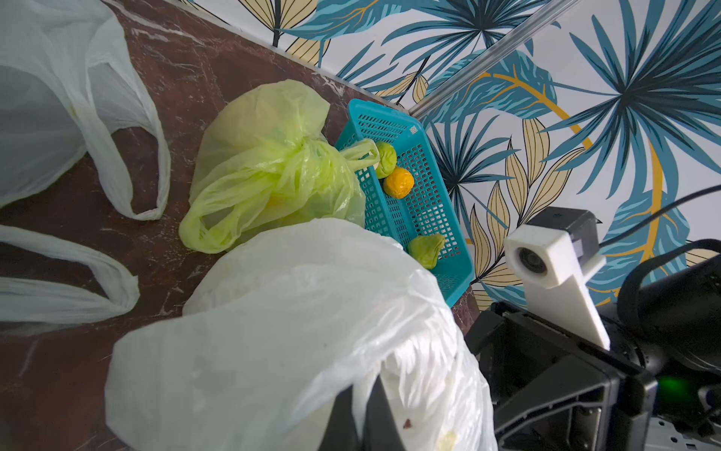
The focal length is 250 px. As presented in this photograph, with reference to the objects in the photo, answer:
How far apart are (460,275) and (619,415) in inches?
14.71

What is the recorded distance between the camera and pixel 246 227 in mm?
237

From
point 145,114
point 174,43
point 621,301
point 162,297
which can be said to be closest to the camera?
point 621,301

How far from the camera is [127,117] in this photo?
26.2cm

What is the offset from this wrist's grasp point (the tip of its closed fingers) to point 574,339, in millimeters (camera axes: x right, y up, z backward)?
(143, -22, -73)

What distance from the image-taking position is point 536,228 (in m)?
0.163

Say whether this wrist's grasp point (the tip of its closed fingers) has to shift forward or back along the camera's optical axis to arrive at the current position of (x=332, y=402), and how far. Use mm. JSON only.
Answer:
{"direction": "back", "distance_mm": 23}

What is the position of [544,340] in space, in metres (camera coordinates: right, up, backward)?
(0.125, -0.074, -0.172)

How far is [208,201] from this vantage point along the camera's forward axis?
20.3cm

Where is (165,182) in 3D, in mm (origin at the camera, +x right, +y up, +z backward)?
(-207, 41, -268)

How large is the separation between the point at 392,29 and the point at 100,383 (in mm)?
689

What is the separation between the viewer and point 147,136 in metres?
0.275

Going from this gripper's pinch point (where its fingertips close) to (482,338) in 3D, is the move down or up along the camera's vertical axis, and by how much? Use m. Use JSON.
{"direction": "down", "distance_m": 0.030}

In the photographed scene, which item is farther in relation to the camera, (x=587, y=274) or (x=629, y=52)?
(x=629, y=52)

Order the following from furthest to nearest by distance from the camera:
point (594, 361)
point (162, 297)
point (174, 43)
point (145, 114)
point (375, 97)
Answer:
point (375, 97)
point (174, 43)
point (145, 114)
point (162, 297)
point (594, 361)

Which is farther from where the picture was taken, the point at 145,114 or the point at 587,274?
the point at 145,114

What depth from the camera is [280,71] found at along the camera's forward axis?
1.498ft

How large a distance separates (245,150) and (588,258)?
29.0 centimetres

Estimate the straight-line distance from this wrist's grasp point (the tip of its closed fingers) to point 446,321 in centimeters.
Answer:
3.6

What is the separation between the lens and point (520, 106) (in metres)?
0.703

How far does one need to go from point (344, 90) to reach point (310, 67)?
8.9 cm

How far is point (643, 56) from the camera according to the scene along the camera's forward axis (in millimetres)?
553

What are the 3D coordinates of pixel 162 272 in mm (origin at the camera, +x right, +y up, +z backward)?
(-196, -45, -251)

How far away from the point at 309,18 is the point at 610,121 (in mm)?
703

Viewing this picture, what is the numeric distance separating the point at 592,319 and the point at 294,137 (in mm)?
264

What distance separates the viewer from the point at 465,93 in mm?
797

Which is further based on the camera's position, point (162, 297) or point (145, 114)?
point (145, 114)
